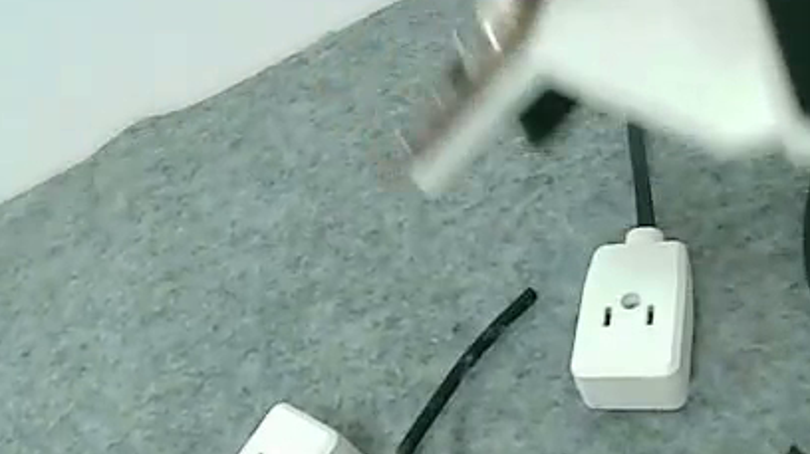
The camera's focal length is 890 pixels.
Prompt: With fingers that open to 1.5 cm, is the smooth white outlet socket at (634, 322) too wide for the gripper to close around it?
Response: Yes.

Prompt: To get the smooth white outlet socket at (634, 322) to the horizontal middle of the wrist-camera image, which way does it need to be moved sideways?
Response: Left.

